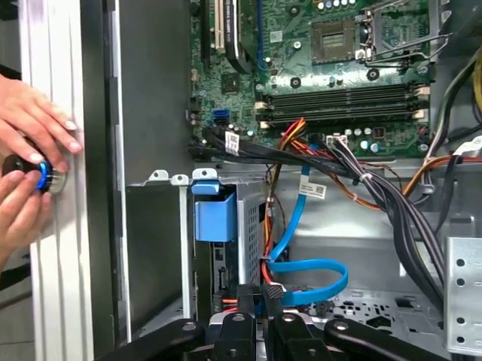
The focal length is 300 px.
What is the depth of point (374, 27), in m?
0.281
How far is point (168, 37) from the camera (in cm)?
28.9
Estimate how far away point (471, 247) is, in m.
0.148
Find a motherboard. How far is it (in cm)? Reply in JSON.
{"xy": [328, 63], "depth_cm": 30.0}
